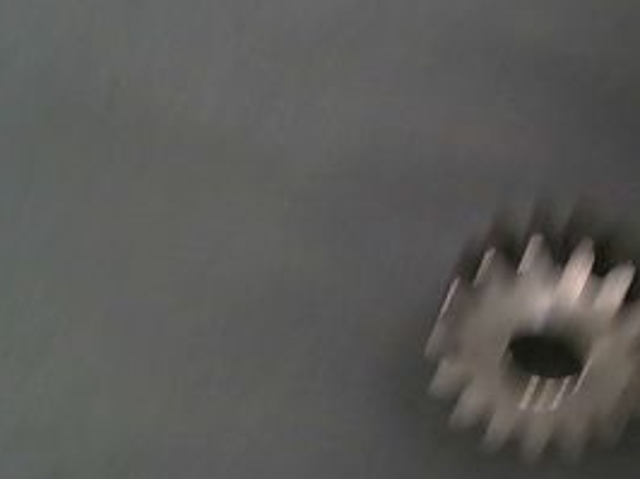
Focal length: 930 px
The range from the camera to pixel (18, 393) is 0.222 metres.
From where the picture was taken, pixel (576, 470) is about 0.193 metres away.
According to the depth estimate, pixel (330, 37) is 0.173 metres from the camera.
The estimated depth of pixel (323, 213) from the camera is 0.186 metres.
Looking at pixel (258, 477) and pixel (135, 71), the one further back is pixel (258, 477).
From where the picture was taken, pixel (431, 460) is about 0.201 metres away.
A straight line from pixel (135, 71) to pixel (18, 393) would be 0.083 metres long.
